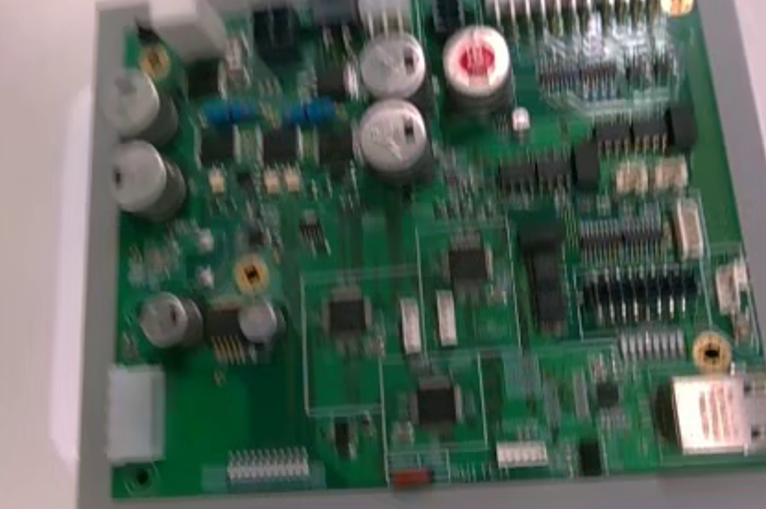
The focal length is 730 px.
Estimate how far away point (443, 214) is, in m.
0.20
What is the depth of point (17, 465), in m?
0.33
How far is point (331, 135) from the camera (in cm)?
21.1
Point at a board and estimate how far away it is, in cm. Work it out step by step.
Position in the image: (591, 266)
Edges: (119, 260), (737, 217)
Size in pixels = sqrt((737 - 119)^2 + (260 - 217)^2) = 619 px
True size ≈ 17.3 cm
Distance from the camera = focal length * true size / size in pixels = 730 * 17.3 / 619 = 20.4 cm
